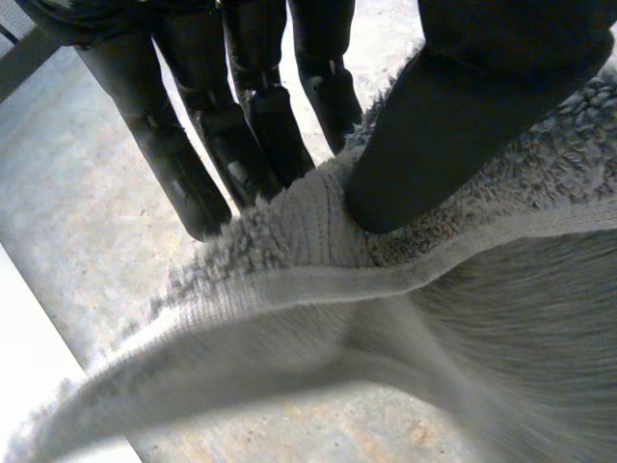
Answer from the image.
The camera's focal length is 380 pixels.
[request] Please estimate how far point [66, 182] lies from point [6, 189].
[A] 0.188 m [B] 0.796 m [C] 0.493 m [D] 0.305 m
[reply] [A] 0.188 m
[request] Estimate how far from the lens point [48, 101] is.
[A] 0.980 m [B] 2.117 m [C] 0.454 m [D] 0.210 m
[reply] [A] 0.980 m
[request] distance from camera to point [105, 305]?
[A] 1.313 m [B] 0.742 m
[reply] [B] 0.742 m
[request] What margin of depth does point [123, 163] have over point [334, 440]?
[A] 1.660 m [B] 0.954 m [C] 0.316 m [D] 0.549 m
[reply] [C] 0.316 m
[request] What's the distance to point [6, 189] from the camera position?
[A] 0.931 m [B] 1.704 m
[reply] [A] 0.931 m
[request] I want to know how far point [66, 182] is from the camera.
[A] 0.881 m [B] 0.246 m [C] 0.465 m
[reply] [A] 0.881 m
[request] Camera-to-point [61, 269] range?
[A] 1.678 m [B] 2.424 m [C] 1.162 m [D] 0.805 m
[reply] [D] 0.805 m
